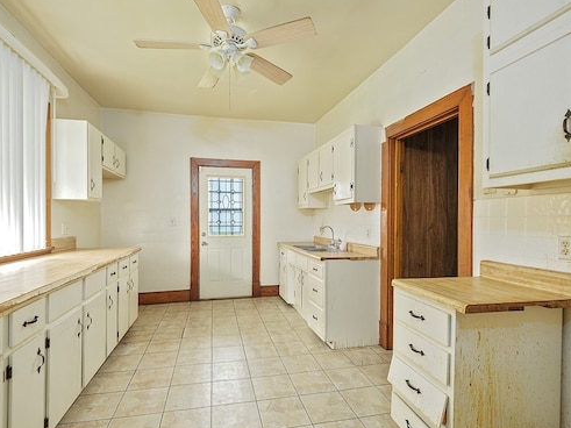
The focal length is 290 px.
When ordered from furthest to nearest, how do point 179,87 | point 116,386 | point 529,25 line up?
point 179,87, point 116,386, point 529,25

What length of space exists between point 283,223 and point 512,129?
138 inches

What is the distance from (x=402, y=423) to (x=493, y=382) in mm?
571

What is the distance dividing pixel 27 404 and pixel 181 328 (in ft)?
6.58

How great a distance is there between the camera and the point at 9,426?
118cm

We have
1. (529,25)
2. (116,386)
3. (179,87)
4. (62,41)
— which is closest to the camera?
(529,25)

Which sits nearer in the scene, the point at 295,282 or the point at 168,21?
the point at 168,21

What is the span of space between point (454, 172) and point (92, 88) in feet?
13.6

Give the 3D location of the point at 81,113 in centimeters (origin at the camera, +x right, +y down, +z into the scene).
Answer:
(-241, -118, 342)

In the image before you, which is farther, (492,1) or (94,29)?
(94,29)

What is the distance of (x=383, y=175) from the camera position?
2.94 m

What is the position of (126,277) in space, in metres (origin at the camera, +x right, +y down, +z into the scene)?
(-1.62, 0.65, 2.90)

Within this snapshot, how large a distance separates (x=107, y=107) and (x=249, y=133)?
2004mm

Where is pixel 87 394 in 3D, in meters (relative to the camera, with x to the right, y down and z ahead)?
(-1.41, 1.29, 1.99)

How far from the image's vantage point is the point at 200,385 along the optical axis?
2.16 m

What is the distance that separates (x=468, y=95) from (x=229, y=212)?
132 inches

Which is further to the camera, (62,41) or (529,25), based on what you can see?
(62,41)

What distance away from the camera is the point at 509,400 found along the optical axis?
4.41ft

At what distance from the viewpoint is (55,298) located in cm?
156

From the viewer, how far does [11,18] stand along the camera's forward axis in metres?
2.18

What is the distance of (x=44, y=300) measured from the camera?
4.82ft

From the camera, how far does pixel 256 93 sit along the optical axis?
357cm

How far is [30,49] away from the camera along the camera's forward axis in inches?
95.2
